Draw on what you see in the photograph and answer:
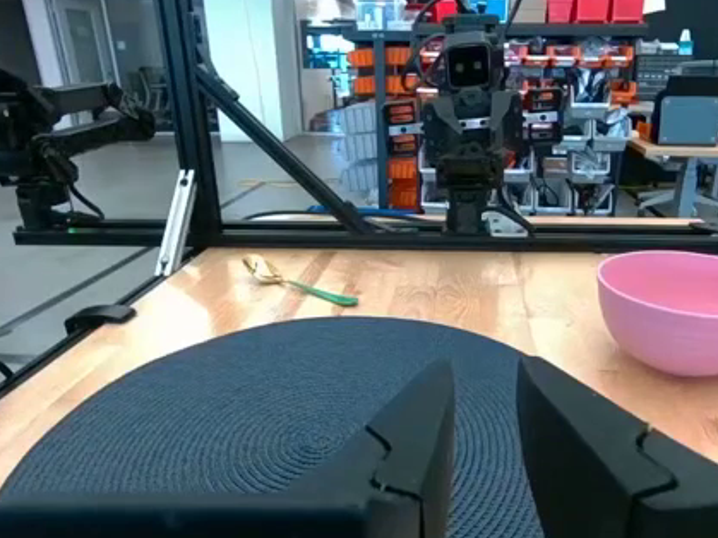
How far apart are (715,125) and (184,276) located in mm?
2238

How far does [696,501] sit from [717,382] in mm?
439

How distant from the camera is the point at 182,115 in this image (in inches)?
29.43

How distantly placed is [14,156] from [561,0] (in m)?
1.967

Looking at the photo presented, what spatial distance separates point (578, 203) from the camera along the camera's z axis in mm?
2289

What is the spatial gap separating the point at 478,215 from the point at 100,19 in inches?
188.73

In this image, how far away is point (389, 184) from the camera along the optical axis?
2.928 meters

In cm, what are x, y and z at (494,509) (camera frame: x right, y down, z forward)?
(7.7, 13.7, 30.3)

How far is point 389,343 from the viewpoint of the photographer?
0.504m

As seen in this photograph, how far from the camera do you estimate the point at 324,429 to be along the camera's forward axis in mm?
389

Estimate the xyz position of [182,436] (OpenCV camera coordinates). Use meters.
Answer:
(-0.120, 0.115, 0.394)

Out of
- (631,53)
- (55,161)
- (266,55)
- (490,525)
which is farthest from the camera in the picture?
(266,55)

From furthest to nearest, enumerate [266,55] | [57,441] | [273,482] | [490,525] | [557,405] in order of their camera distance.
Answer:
[266,55]
[57,441]
[273,482]
[490,525]
[557,405]

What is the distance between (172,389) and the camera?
1.486 feet

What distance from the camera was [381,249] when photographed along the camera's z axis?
2.523 feet

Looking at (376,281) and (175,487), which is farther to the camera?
(376,281)

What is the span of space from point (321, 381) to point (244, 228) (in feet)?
1.459

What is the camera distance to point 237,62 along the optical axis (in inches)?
182.98

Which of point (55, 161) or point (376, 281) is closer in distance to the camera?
point (376, 281)

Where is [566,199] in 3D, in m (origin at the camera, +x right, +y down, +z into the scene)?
(0.902, -0.302, 2.309)

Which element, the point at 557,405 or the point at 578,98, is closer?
the point at 557,405

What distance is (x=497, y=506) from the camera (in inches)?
11.98

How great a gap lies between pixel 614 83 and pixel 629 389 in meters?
2.106
